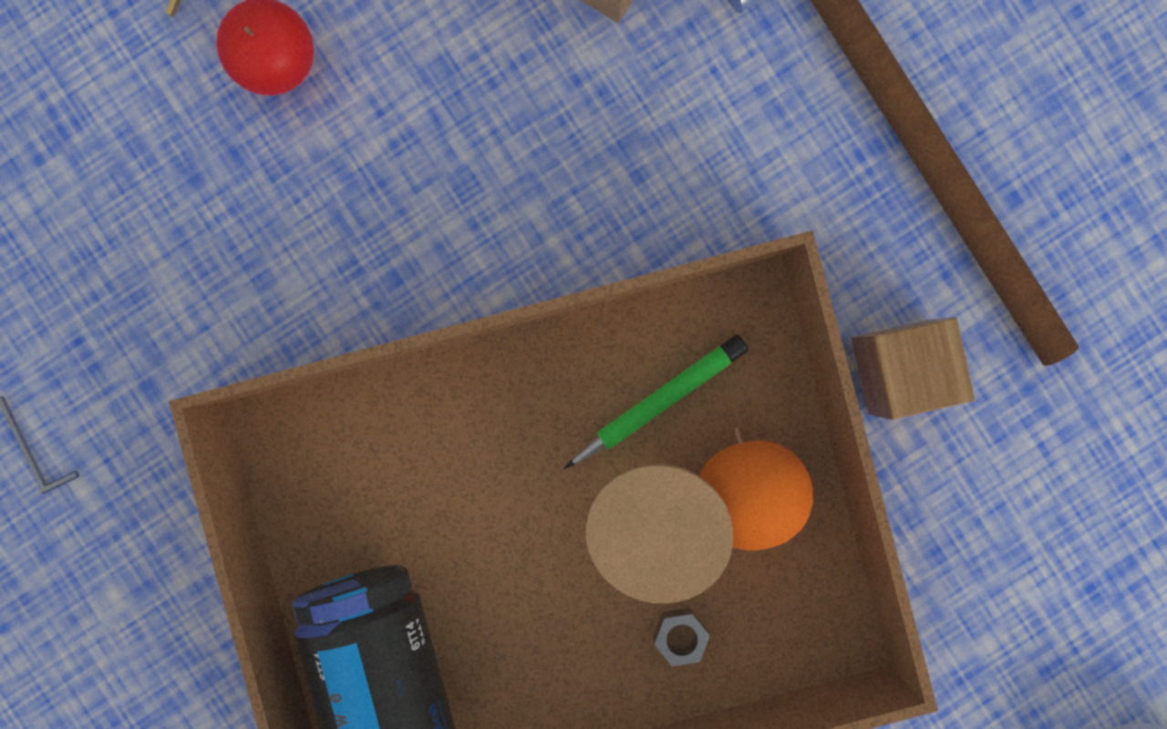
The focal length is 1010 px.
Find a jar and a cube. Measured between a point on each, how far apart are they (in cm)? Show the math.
Jar: at (370, 653), depth ≈ 60.2 cm
Cube: at (913, 368), depth ≈ 62.7 cm
Gap across the image ≈ 37.3 cm
Depth gap = 62.7 - 60.2 = 2.5 cm
Total distance = √(gap across the image² + depth gap²) = √(37.3² + 2.5²) = 37.4 cm
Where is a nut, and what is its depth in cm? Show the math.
Position in the image: (682, 653)
Opposite edges: (654, 641), (707, 632)
Apparent span = √((707 - 654)² + (641 - 632)²) = 54 px
Real span ≈ 3.5 cm
Depth = focal length · real span / apparent span = 1010 · 3.5 / 54 = 65.5 cm
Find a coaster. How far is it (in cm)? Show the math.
Position in the image: (659, 533)
Opposite edges: (586, 533), (732, 533)
Apparent span = 732 - 586 = 146 px
Real span ≈ 8.9 cm
Depth = focal length · real span / apparent span = 1010 · 8.9 / 146 = 61.6 cm
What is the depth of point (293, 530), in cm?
67.9
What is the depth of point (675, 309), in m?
0.677
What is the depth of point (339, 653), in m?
0.600
